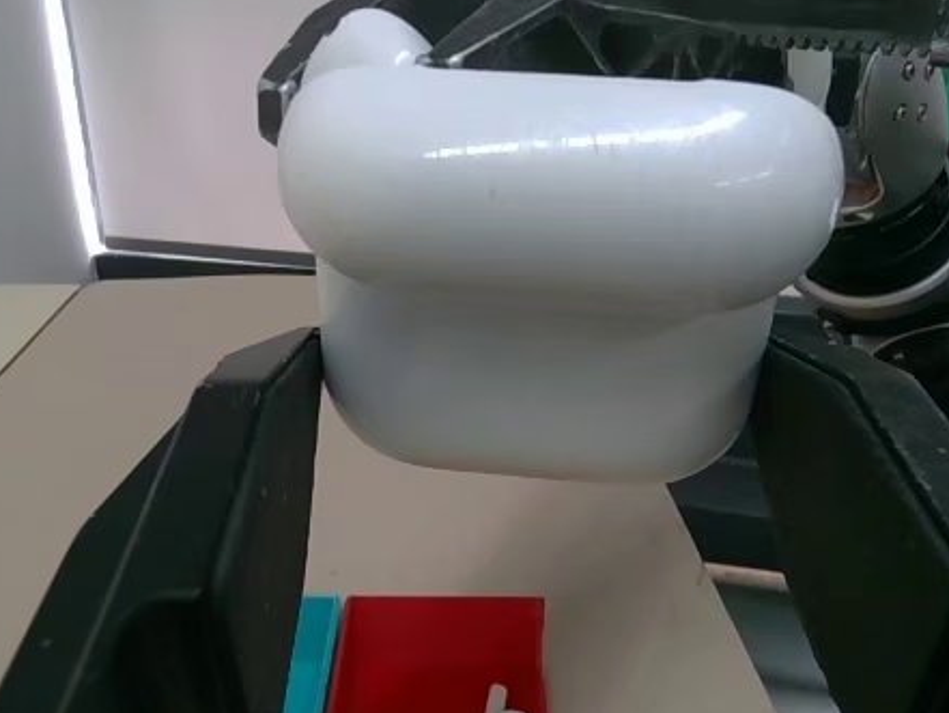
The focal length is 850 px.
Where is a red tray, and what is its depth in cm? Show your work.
Location: (418, 660)
Edge pixels: (330, 696), (545, 696)
Size in pixels = 545 - 330 = 215 px
Actual size ≈ 7.5 cm
Distance from the camera = focal length * actual size / size in pixels = 850 * 7.5 / 215 = 29.7 cm
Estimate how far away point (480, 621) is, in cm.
30.7
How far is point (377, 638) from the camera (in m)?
0.309
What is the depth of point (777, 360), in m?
0.091
